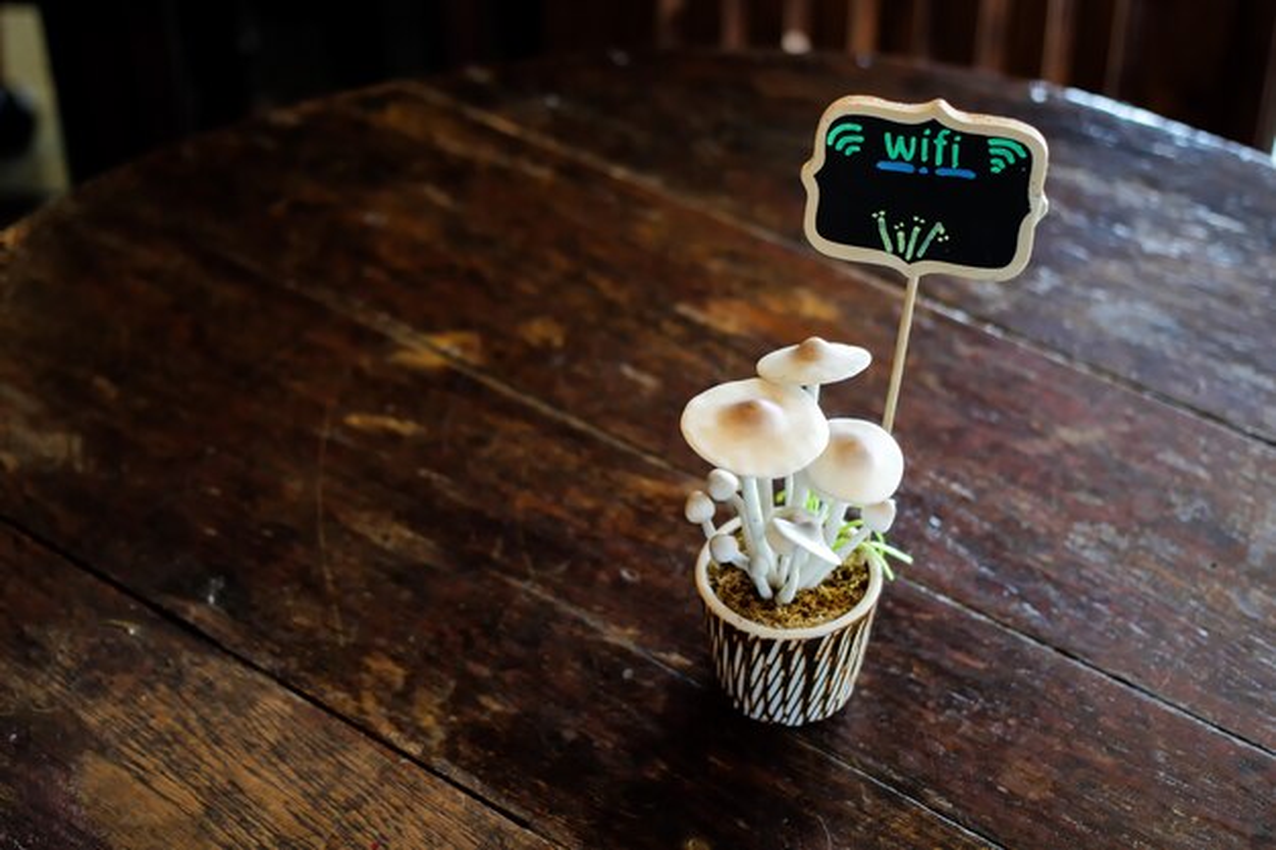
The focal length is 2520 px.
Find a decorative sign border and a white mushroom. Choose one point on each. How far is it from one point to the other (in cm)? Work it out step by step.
Decorative sign border: at (957, 125), depth ≈ 90.1 cm
White mushroom: at (755, 443), depth ≈ 89.0 cm
Gap across the image ≈ 13.5 cm
Depth gap = 90.1 − 89.0 = 1.1 cm
Straight-line distance = √(gap across the image² + depth gap²) = √(13.5² + 1.1²) = 13.5 cm
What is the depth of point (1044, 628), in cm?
102.3
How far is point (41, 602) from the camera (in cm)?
103.4
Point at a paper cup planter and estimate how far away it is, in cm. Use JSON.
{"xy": [791, 530], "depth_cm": 91.5}
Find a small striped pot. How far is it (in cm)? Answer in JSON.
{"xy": [787, 657], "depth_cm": 94.6}
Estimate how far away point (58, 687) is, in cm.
99.4
